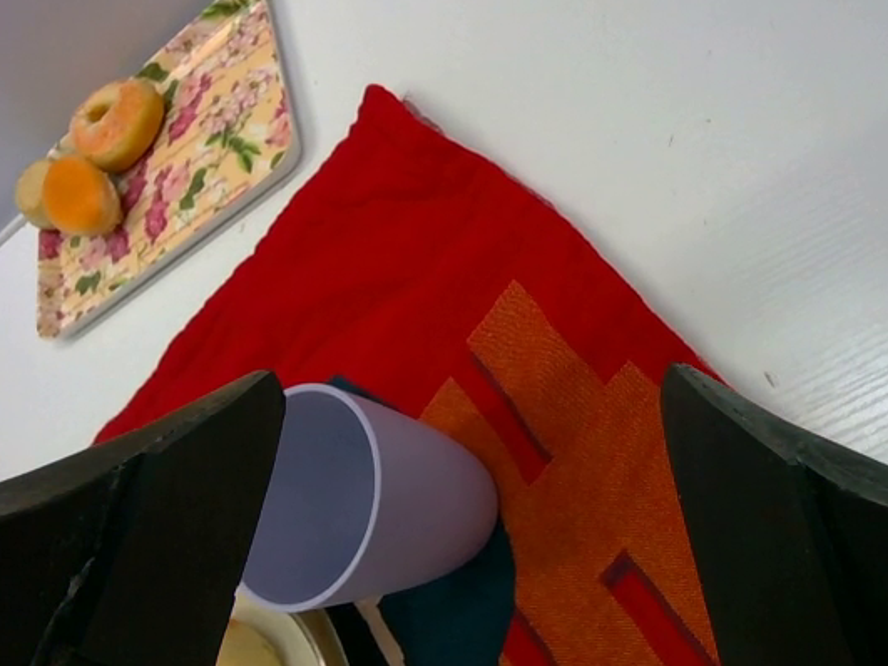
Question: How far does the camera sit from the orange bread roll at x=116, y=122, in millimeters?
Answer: Estimated at 531 mm.

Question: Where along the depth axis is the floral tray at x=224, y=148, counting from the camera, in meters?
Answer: About 0.502 m.

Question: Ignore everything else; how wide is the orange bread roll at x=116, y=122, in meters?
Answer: Maybe 0.078 m.

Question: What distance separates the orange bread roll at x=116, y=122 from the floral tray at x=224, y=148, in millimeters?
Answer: My estimate is 109 mm.

